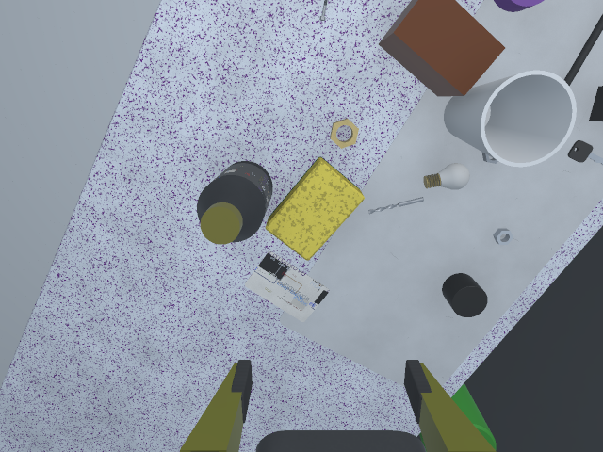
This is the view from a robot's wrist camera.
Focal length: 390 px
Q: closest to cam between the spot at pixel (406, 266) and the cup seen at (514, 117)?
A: the cup seen at (514, 117)
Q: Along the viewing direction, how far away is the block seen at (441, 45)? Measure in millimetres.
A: about 308 mm
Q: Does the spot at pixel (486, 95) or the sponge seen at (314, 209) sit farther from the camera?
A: the sponge seen at (314, 209)
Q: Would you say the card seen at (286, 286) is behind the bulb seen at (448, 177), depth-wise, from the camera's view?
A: yes
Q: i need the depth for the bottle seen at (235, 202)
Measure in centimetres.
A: about 30.6 cm
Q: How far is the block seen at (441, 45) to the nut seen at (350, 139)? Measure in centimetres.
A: about 11.6 cm
